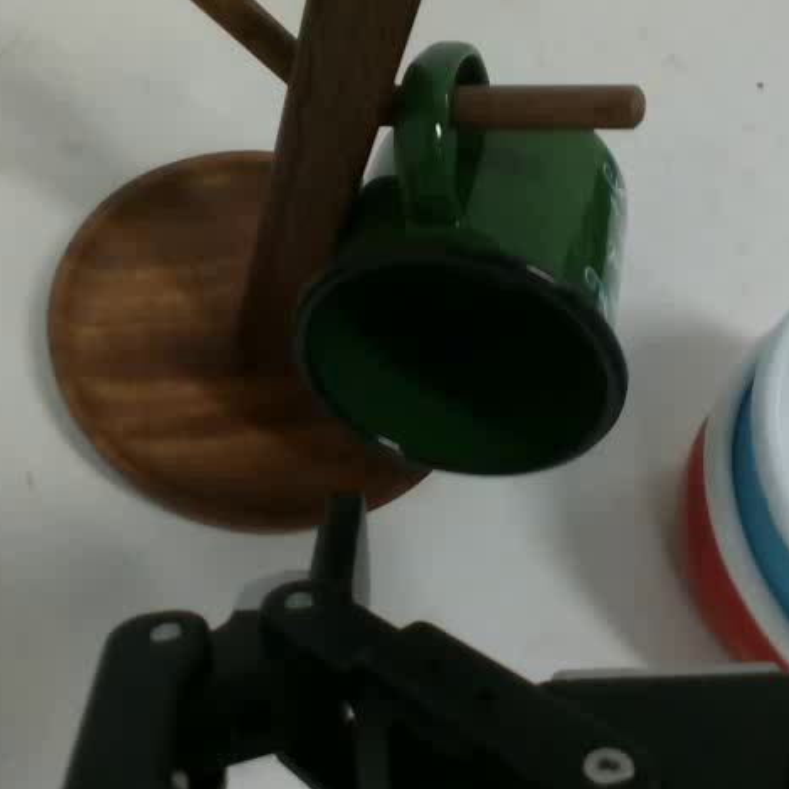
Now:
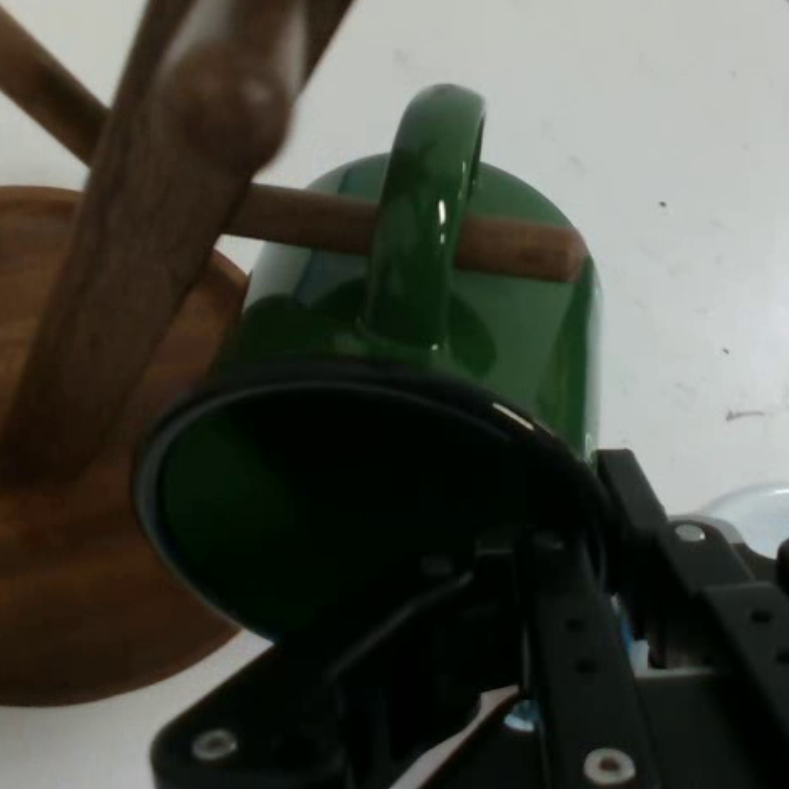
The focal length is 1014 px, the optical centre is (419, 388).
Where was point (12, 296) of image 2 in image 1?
[223, 228]
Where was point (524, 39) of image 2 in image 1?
out of view
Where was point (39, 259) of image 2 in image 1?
[238, 198]
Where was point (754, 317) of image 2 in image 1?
out of view
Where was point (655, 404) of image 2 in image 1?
[771, 260]
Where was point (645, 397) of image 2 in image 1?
[761, 255]
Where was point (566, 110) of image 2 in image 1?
[657, 16]
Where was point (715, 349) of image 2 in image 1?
out of view
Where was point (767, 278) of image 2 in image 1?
out of view
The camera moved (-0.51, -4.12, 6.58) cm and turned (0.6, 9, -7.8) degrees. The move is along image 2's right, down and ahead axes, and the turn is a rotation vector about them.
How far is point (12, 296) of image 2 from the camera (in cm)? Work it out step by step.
Match in image 1: (223, 228)
Lens distortion: small
Corrected for the turn = (223, 228) rotated by (-0.6, -9, 7.8) degrees = (76, 195)
Parallax in y = 195 - 296 = -101 px
Pixels from centre = 195 - 388 = -193 px
Depth = (focal length · move down - pixels from centre · move ahead) / parallax = (1014 · (-4.12) - (-193) · 6.58) / (-101) = (-4177.68 - (-1269.94)) / (-101) = -2907.74 / (-101) = 28.8 cm
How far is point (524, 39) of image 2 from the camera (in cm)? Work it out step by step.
Match in image 1: out of view, so can't triangulate
Depth by eye ≈ 45.0 cm
